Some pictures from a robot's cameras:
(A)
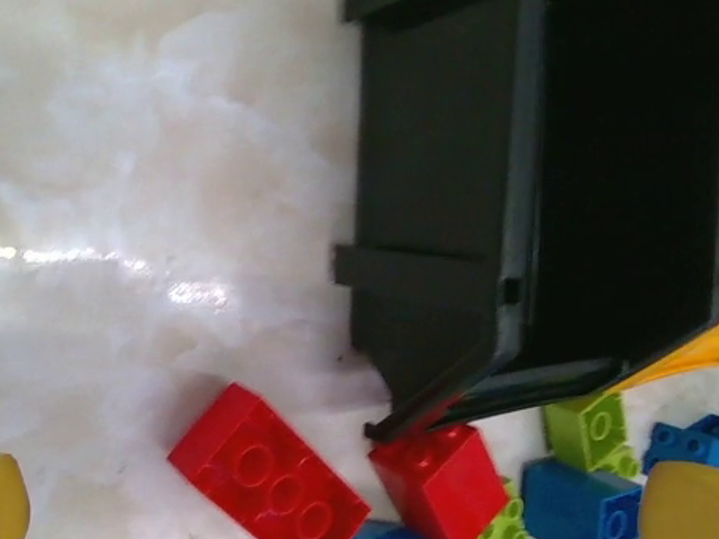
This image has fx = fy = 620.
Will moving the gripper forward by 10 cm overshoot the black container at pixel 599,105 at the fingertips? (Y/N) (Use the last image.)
N

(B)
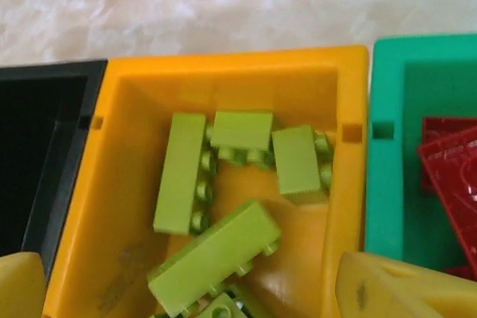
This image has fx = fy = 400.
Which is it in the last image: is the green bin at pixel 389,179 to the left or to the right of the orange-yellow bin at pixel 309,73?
right

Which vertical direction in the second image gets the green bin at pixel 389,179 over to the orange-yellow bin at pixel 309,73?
up

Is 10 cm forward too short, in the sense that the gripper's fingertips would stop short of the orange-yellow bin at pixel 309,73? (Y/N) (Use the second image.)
N

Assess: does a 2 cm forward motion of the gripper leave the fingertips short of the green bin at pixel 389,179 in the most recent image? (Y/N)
Y

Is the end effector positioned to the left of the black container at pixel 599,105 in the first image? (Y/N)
Y

